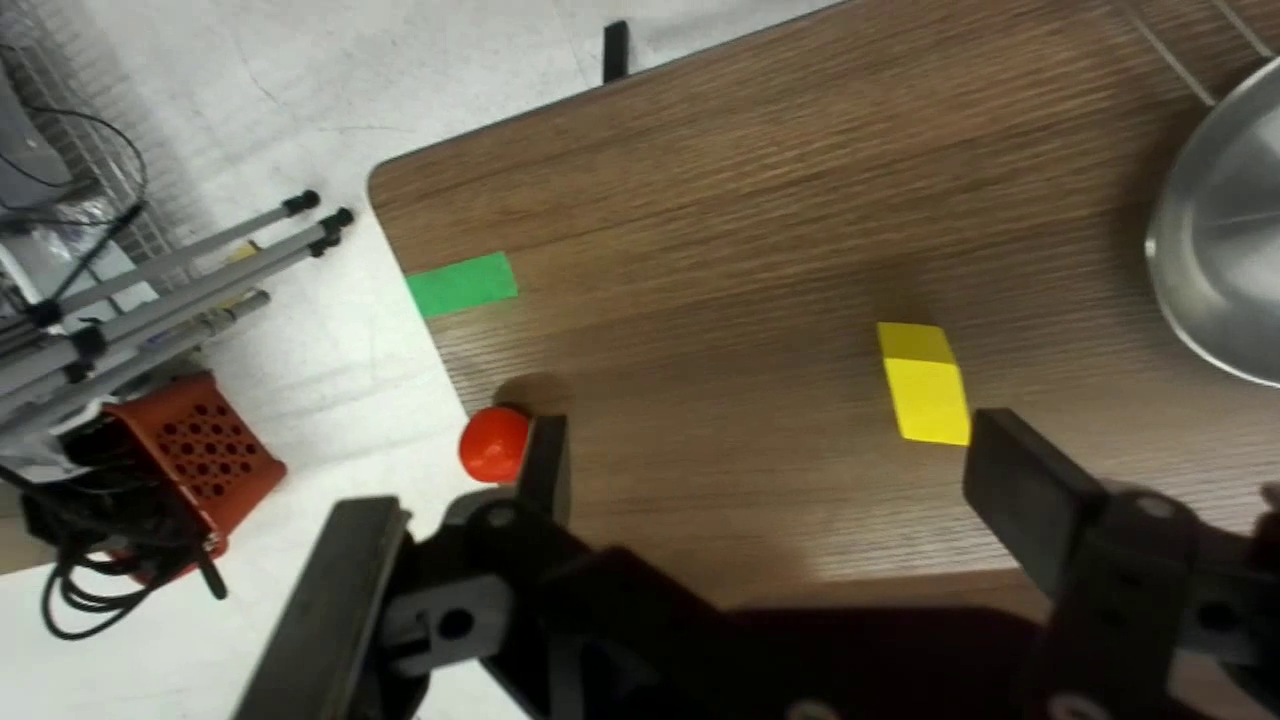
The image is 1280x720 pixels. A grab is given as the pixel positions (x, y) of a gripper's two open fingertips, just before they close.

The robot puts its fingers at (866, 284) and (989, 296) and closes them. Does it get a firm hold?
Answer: No

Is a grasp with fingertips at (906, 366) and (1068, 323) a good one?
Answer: No

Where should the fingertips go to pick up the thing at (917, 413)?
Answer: [[857, 369], [975, 377]]

